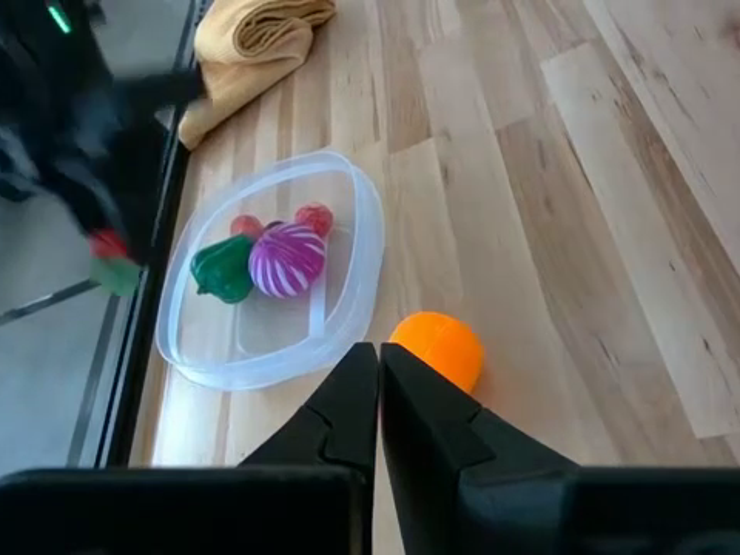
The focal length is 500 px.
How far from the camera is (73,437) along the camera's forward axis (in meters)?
1.757

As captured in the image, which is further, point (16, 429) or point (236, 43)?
point (16, 429)

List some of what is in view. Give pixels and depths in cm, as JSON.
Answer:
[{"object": "glossy green toy vegetable", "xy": [221, 265], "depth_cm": 34.6}, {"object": "magenta striped toy vegetable", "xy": [287, 258], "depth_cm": 33.3}]

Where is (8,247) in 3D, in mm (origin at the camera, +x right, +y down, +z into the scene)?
(-2114, -177, 2773)

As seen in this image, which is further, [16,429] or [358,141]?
[16,429]

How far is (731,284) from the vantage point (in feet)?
0.805

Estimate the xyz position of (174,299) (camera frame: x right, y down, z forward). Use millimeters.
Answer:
(-168, 19, 419)

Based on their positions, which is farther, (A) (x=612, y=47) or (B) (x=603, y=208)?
(A) (x=612, y=47)

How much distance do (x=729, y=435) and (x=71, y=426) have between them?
2.080 metres

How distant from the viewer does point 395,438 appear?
0.087 m

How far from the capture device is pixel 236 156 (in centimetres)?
49.3

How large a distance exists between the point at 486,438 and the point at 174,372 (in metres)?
0.367

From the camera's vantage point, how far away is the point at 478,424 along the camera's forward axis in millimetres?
69

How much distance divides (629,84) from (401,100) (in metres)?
0.168

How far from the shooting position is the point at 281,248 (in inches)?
13.12

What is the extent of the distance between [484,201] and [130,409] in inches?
12.12

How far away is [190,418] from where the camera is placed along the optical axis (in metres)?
0.356

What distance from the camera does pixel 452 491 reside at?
0.061 m
